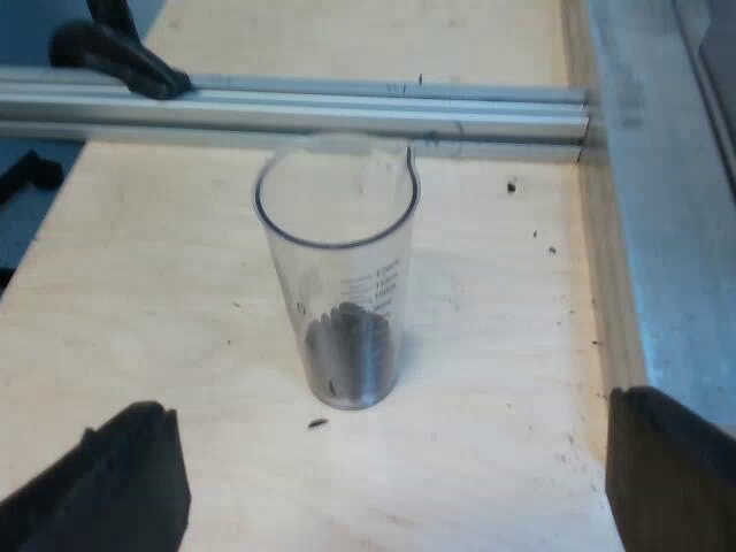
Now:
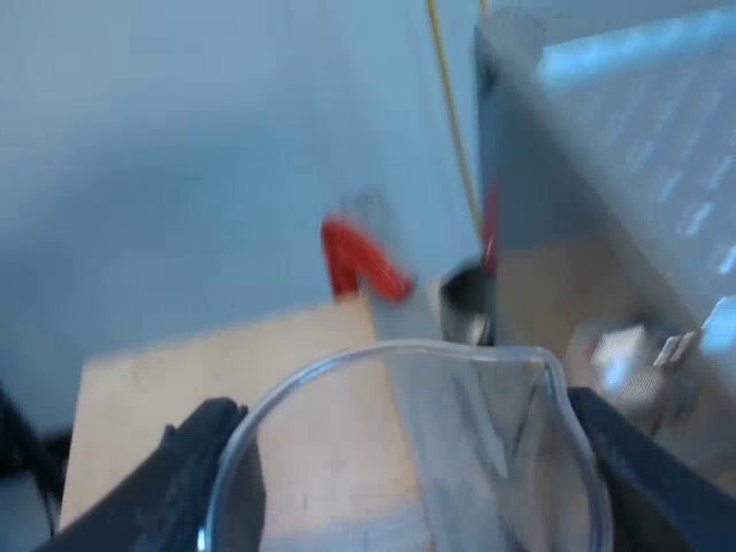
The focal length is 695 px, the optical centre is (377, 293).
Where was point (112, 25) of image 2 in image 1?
out of view
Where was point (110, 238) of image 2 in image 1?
out of view
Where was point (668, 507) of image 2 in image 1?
on the gripper
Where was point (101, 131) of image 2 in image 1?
out of view
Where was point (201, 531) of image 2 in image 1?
on the gripper
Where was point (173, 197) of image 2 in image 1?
out of view
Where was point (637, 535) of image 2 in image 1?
on the gripper
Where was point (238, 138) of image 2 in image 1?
out of view
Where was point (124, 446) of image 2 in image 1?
out of view
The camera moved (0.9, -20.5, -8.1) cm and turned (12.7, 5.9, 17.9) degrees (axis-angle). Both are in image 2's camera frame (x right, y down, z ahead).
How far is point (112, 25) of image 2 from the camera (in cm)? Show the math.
In image 1: out of view, so can't triangulate
Depth by eye ~ 92.5 cm
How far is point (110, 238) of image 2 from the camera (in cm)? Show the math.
In image 1: out of view, so can't triangulate
Depth by eye ~ 109.8 cm
